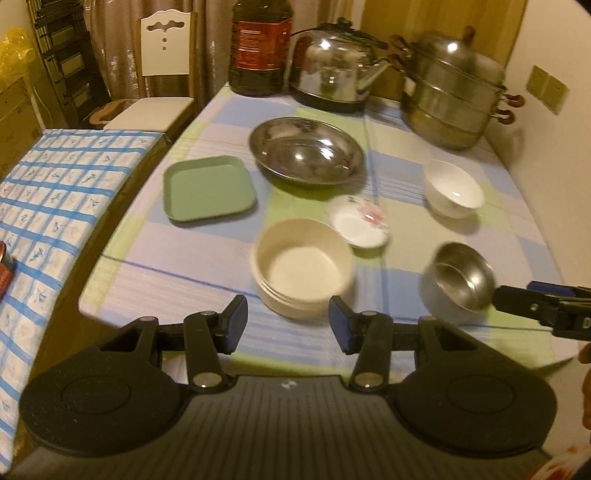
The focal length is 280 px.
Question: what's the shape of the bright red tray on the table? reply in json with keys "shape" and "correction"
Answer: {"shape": "rectangular with rounded corners", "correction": "the tray is green, not bright red"}

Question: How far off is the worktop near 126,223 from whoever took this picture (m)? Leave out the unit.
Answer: 0.362

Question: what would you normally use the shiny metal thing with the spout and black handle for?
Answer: it's a kettle, normally used for boiling water.

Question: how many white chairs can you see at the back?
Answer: there is one white chair.

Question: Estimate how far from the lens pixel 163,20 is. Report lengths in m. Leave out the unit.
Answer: 1.029

